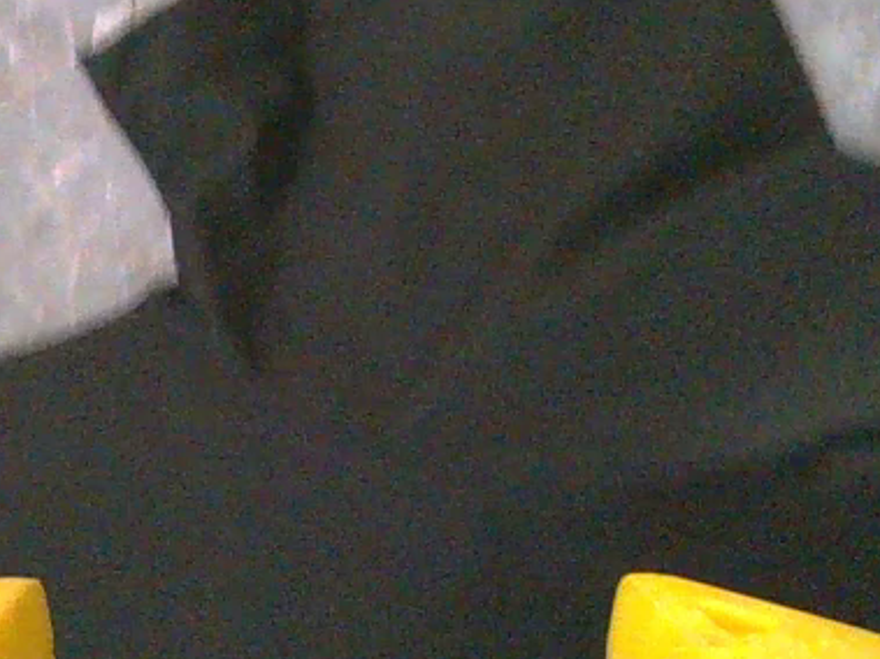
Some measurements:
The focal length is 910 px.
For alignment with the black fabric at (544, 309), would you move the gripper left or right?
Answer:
right
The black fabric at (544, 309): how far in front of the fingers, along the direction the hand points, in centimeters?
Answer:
10.5 centimeters
